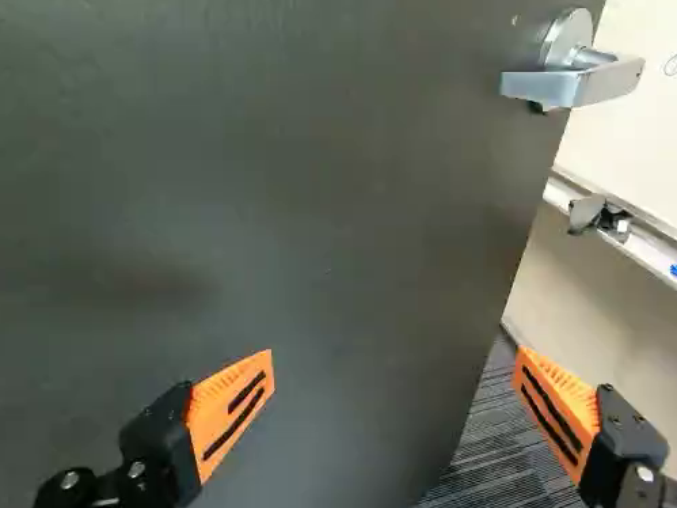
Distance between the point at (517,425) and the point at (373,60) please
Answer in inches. I'd say 44.1 inches.
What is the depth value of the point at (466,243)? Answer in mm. It's roughly 348 millimetres from the lens.
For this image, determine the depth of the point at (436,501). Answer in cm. It's about 78.2 centimetres away.
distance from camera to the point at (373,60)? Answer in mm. The point at (373,60) sits about 199 millimetres away.
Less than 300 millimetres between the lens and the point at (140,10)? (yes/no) Yes
